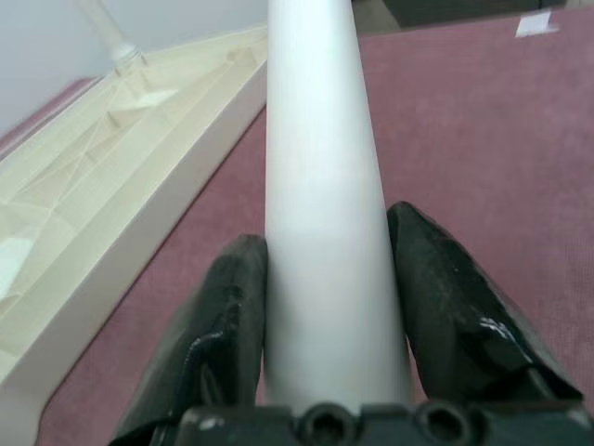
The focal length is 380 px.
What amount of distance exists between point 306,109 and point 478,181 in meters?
0.162

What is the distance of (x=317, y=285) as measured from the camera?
0.081m

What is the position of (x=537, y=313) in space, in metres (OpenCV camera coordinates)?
(0.104, 0.042, 0.163)

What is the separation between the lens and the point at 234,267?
7.5 cm

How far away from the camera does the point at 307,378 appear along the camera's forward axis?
0.074m

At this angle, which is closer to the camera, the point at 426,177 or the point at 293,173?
the point at 293,173

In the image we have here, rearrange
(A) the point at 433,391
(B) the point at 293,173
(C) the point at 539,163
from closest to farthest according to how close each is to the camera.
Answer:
1. (A) the point at 433,391
2. (B) the point at 293,173
3. (C) the point at 539,163

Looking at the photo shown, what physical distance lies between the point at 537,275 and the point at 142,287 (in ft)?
0.755

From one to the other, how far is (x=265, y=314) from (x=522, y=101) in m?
0.256

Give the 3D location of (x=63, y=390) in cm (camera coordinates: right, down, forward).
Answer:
(-13.5, 9.9, 21.5)

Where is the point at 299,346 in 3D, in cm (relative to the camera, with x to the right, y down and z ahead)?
(0.0, 2.6, 7.6)

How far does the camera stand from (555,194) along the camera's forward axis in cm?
20.1

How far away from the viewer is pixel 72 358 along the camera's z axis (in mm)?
227

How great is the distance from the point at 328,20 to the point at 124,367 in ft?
0.683

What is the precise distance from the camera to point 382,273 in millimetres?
83

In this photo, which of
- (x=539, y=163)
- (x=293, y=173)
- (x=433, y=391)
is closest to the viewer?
(x=433, y=391)

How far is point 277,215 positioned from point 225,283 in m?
0.026

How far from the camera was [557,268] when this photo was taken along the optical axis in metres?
0.175

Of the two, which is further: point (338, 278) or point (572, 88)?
point (572, 88)

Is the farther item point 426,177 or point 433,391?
point 426,177

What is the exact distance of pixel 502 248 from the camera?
0.190m

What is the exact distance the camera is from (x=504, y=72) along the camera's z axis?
285 mm

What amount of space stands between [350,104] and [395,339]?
61mm
